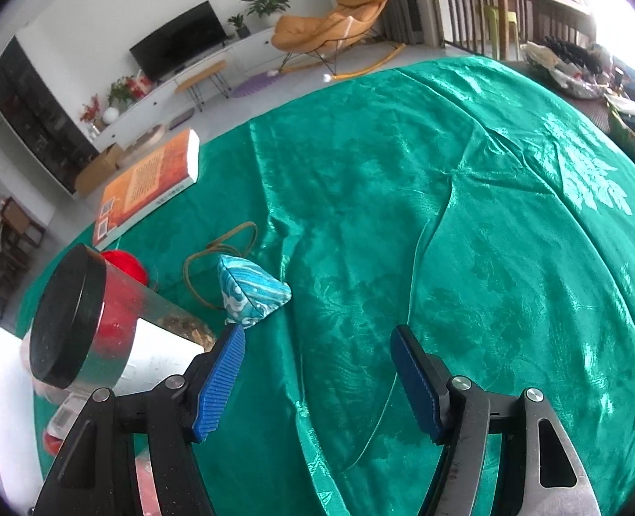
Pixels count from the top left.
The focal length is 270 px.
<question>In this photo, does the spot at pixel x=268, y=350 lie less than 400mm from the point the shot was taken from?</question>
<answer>yep</answer>
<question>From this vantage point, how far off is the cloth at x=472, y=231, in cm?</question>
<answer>17.0cm</answer>
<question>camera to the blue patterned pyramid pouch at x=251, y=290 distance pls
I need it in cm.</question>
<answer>16.6cm</answer>
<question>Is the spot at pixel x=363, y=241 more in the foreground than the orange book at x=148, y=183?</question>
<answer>yep</answer>
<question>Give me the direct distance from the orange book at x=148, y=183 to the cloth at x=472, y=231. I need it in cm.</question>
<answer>38.9cm</answer>
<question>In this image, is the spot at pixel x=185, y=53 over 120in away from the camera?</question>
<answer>nope</answer>
